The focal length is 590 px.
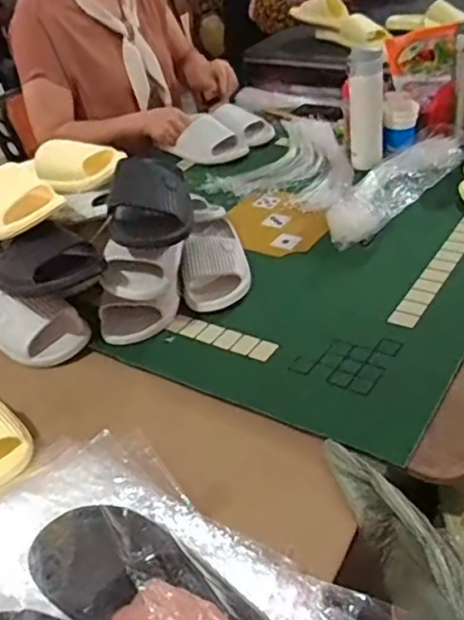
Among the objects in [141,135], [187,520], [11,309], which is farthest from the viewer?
[141,135]

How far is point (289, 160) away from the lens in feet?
4.42

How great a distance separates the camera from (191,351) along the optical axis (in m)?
0.88

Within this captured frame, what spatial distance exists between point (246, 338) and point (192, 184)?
0.53 metres

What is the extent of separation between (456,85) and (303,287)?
2.087 ft

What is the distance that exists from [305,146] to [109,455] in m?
0.92

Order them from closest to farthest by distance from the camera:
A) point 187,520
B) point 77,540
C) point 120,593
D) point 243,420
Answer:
1. point 120,593
2. point 77,540
3. point 187,520
4. point 243,420

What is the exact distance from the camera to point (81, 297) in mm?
993

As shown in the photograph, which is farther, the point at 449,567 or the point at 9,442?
the point at 9,442

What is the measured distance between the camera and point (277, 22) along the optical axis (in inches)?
72.00

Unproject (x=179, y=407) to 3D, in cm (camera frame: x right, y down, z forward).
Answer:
(-6.5, 12.4, 74.6)

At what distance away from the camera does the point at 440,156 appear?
1.16 metres

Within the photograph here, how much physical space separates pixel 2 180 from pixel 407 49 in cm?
91.5

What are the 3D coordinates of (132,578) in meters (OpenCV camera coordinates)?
(-0.084, 0.226, 0.488)

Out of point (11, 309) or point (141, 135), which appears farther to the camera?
point (141, 135)

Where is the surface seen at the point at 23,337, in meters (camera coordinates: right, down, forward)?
(-0.300, 0.043, 0.887)

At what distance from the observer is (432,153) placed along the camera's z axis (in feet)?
3.83

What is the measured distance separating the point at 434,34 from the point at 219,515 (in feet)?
3.49

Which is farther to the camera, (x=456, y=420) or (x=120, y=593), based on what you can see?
(x=456, y=420)

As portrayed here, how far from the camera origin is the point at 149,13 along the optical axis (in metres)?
1.52

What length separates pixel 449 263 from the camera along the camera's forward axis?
3.059 feet

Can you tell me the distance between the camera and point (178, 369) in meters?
0.88

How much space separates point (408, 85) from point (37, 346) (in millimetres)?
1024
